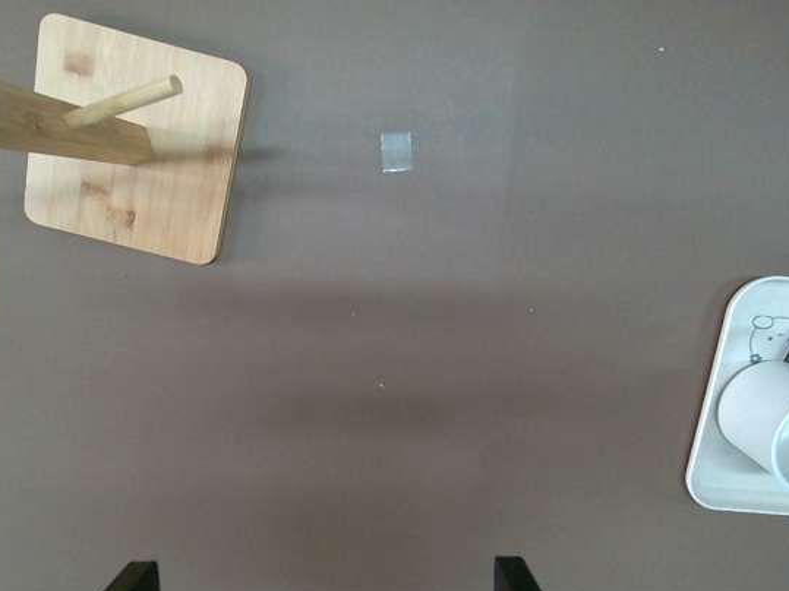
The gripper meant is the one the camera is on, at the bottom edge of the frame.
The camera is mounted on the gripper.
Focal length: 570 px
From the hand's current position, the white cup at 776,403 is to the right.
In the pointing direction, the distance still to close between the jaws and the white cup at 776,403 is 276 mm.
